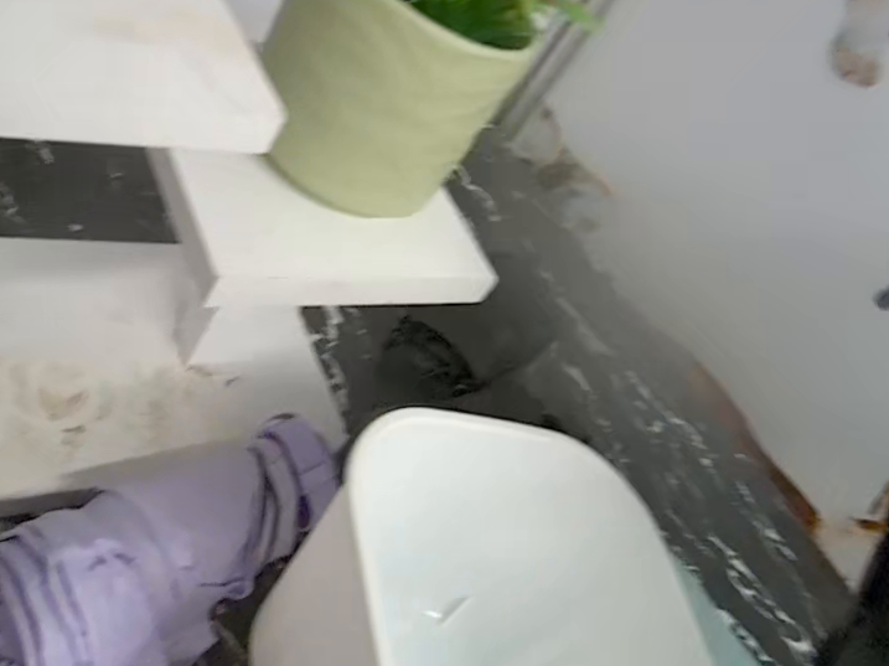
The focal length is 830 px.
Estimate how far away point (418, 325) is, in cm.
59.5
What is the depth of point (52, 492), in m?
0.382
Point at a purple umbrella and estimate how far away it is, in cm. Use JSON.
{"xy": [94, 592], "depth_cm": 32.0}
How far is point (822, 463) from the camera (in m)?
0.730
